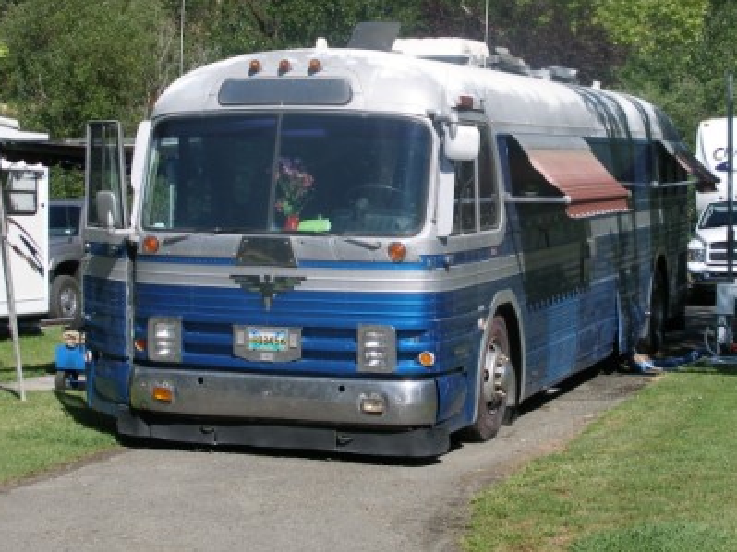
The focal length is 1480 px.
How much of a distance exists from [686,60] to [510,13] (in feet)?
18.2

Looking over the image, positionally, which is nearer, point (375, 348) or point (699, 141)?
point (375, 348)

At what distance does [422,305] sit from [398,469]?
1.27m

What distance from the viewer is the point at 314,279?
10111 mm

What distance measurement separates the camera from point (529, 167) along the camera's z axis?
1206 centimetres

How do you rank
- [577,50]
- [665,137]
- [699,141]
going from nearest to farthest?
[665,137]
[699,141]
[577,50]

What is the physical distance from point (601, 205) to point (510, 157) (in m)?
1.38

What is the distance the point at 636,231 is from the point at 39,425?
7.67m

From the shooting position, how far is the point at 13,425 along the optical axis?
39.5ft

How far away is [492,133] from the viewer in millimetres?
11561

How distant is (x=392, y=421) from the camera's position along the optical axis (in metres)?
10.0

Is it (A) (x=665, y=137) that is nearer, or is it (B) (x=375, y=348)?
(B) (x=375, y=348)

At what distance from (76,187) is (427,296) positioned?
23.4 metres

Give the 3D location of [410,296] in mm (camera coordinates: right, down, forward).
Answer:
(284, 136, 9940)

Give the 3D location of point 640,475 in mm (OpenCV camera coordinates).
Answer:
(1737, 1276, 9556)

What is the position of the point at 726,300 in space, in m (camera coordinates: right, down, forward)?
(4.07, 0.27, 16.90)

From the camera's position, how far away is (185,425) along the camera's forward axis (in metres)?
10.8

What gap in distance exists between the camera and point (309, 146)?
411 inches

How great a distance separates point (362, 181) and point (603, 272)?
543 centimetres

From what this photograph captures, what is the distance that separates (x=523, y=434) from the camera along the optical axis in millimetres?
12100

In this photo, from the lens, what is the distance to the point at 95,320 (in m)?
11.2

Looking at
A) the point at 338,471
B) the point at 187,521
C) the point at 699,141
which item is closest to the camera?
the point at 187,521

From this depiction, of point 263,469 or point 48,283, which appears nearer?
point 263,469
